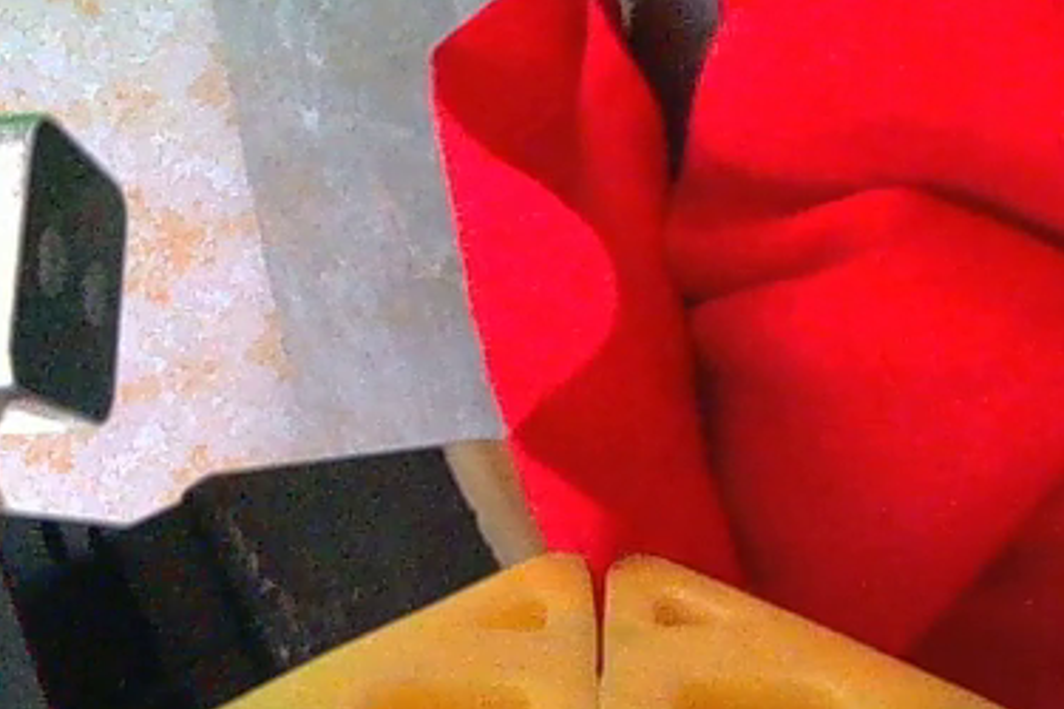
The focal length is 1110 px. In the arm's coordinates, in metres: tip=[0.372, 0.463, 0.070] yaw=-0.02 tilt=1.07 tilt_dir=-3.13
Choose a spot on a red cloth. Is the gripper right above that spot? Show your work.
Red cloth: at (1051, 327)
Going straight down, the gripper lands at: (838, 508)
Error right in the picture ≈ 0.011 m
Error up in the picture ≈ 0.024 m
Picture right, in the arm's axes = (cos(yaw), sin(yaw)) = (cos(-0.02), sin(-0.02)) = (1.000, -0.020)
Picture up, in the arm's axes = (-sin(yaw), cos(yaw)) = (0.020, 1.000)
Move = error right × picture right + error up × picture up = 0.011 × (1.000, -0.020) + 0.024 × (0.020, 1.000) = (0.011, 0.024) m
Goal = tip + move = (0.372, 0.463) + (0.011, 0.024) = (0.383, 0.487) m
Distance to move = √(0.011² + 0.024²) = 0.026 m
Lined up (within 0.02 m)? 0.026 ≥ 0.02, so no
